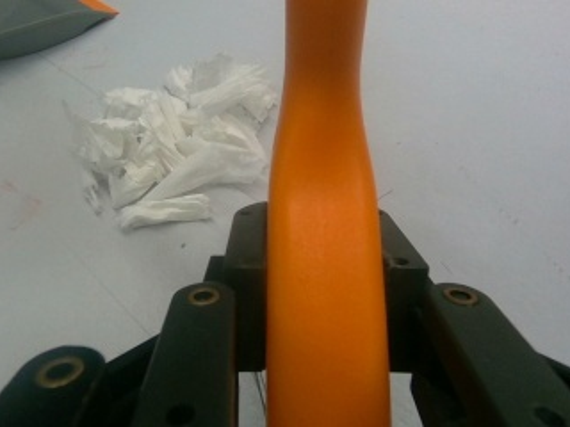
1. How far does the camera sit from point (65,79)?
12.4 in, roughly.
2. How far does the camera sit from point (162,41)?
12.9 in, roughly.
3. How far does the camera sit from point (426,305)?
2.9 in, roughly.
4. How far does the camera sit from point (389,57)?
11.2 in, roughly.
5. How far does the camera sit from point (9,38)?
12.7 in, roughly.
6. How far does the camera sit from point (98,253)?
8.6 in, roughly.
